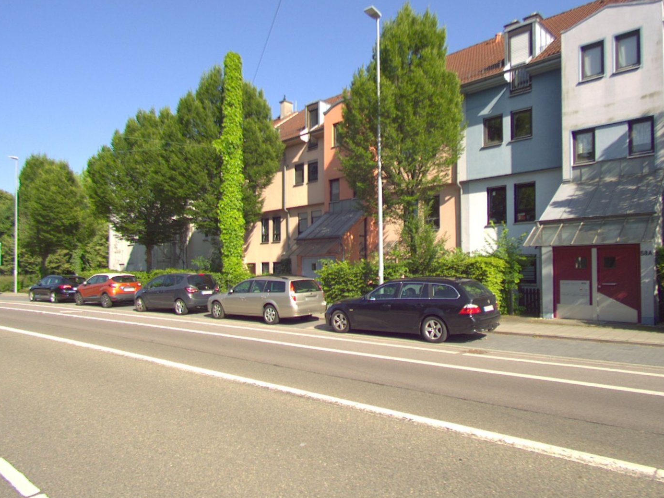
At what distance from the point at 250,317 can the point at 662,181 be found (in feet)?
42.9

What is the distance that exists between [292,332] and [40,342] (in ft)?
20.8

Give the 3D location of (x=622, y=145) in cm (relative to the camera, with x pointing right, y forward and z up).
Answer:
(912, 1506, 315)

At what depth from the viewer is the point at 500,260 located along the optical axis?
15.8 metres

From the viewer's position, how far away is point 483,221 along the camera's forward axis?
19291 mm

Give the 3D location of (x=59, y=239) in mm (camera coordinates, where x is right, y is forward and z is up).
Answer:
(-18911, 33313, 668)

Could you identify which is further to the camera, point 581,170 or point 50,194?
point 50,194

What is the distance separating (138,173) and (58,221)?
33.7 ft

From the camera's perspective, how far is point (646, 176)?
14532 mm

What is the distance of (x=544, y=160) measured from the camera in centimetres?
1743

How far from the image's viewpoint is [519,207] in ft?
60.9

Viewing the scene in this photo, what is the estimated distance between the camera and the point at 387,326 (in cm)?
1195

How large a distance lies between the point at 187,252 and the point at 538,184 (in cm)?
2579

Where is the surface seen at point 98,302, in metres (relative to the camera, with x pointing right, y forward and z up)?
(-11.09, 22.68, -2.46)

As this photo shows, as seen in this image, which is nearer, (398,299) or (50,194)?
(398,299)

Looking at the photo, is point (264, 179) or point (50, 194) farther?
point (50, 194)

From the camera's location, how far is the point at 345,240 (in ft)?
69.8

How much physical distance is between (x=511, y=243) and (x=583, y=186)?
3562 mm

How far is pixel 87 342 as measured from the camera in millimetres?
10495

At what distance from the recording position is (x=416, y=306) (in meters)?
11.4

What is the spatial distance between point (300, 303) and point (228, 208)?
943cm

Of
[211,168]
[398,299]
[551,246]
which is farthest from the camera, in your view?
[211,168]

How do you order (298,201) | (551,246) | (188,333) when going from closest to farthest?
1. (188,333)
2. (551,246)
3. (298,201)
